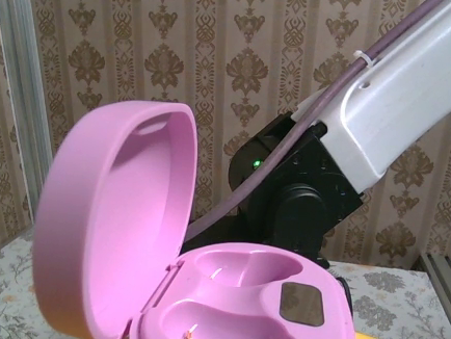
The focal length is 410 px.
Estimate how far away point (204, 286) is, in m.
0.09
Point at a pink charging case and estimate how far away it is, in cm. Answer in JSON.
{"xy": [239, 329], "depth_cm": 7.9}
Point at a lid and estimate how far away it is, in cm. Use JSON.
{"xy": [112, 214], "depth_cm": 8.6}
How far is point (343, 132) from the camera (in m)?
0.23
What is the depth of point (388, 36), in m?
0.25
